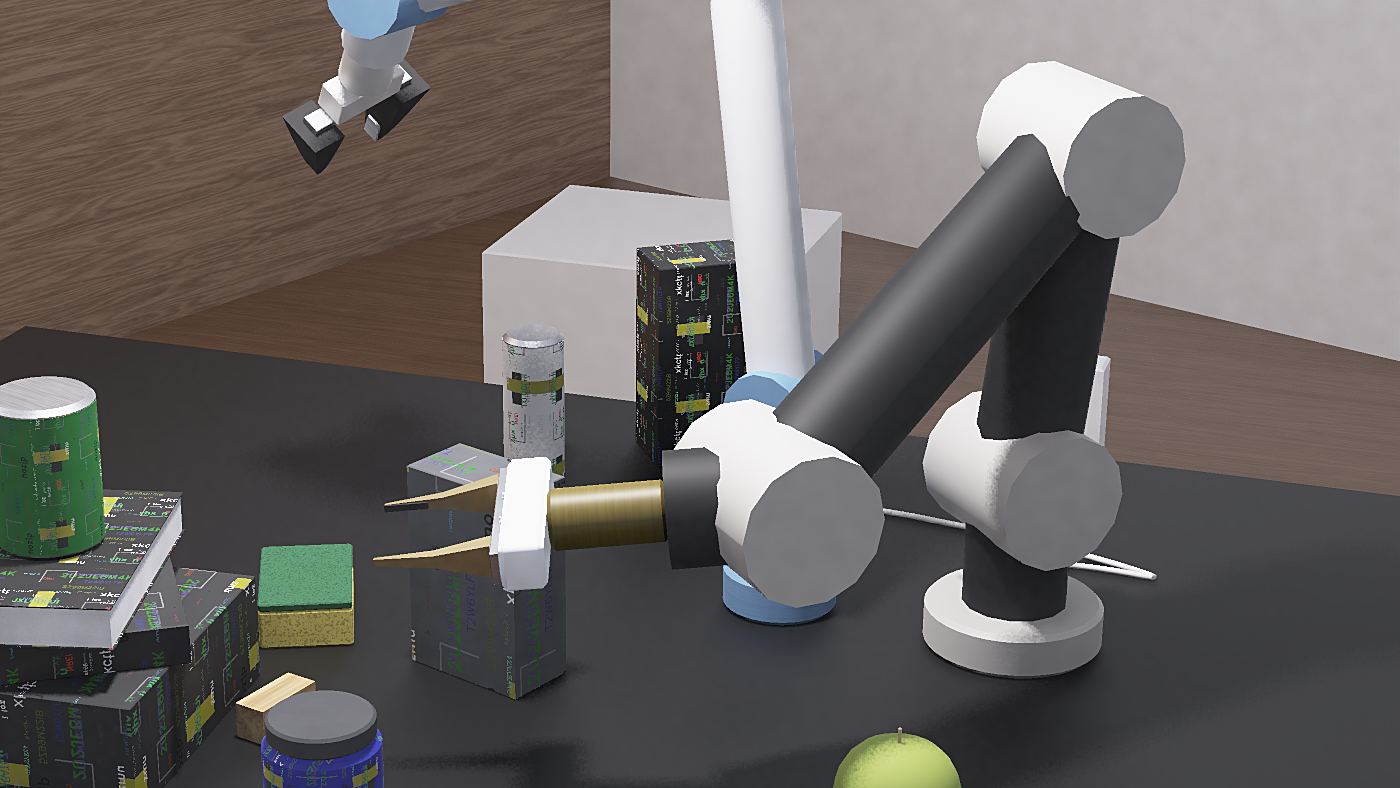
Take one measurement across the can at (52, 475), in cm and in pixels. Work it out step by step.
Actual size ≈ 12.5 cm
Edges: (52, 560), (53, 377)
Size in pixels = √((53 - 52)² + (560 - 377)²) = 183 px
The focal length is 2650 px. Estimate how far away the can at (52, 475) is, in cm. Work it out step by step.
Distance from the camera = focal length · actual size / size in pixels = 2650 · 12.5 / 183 = 181.0 cm
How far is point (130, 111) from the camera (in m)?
4.769
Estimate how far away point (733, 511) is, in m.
1.693
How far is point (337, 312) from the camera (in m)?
5.019
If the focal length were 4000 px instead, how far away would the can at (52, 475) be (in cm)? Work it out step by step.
Distance from the camera = focal length · actual size / size in pixels = 4000 · 12.5 / 183 = 273.2 cm
